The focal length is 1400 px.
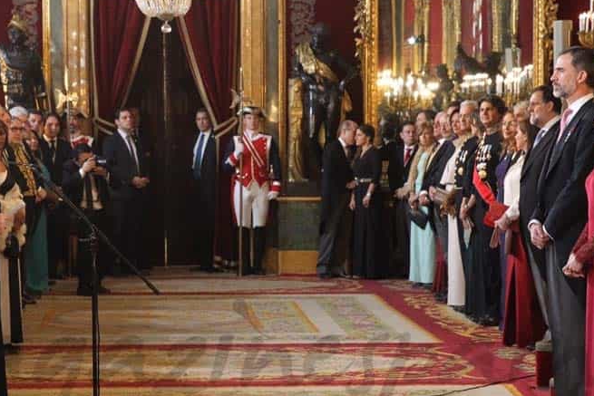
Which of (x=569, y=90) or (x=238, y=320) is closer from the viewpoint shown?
(x=569, y=90)

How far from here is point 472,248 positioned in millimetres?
10944

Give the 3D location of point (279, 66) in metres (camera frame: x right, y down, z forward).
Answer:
(-0.19, -1.42, 15.14)

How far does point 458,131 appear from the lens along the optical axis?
11.6 m

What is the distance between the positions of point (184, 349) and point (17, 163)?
1.70 meters

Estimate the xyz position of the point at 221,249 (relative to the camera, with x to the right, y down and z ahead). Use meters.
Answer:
(-0.83, 0.57, 15.32)

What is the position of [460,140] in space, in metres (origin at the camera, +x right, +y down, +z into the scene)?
(1.35, -0.48, 11.61)

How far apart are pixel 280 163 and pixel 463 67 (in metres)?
2.21

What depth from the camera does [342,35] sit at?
15.2 m

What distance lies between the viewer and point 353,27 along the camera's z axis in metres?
15.2

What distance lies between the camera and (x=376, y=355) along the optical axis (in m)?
9.28

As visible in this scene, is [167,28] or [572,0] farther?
[572,0]

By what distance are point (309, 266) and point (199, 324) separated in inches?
175

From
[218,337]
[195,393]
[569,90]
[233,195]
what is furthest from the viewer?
[233,195]

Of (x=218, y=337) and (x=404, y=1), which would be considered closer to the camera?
(x=218, y=337)

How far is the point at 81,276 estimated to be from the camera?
1283cm

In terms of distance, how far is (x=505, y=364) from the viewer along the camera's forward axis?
8848mm

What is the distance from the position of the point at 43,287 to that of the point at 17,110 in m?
1.73

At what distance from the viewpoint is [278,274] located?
15.1 meters

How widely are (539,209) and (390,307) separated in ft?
17.7

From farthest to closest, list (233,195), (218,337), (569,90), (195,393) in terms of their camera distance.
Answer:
(233,195)
(218,337)
(195,393)
(569,90)

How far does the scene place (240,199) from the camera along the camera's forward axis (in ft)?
48.3

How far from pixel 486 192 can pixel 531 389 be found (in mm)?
2496
